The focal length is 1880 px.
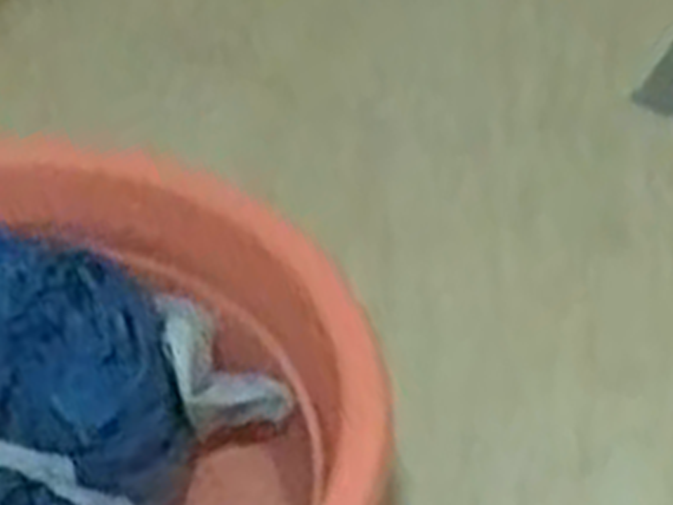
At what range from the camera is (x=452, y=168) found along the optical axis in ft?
3.65

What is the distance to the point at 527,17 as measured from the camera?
1.17 metres

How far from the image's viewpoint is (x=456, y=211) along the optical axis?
1.08 m

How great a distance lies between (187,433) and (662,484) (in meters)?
0.23

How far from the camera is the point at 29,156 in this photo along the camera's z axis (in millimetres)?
862

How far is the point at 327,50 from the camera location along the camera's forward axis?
1.18 meters

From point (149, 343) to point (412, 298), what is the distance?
0.21m

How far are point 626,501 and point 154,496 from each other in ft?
0.74

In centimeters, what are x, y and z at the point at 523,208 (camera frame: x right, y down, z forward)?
(10.6, -2.5, 106.6)

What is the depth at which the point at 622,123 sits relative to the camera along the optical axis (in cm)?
106.9

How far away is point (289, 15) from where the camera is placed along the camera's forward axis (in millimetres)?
1193

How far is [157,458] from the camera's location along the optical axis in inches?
32.16

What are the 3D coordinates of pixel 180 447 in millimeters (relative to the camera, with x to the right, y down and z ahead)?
(-67, 84, 815)

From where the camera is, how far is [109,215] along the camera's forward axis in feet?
2.84

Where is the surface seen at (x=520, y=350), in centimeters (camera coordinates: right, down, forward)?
(9.6, 5.1, 97.7)
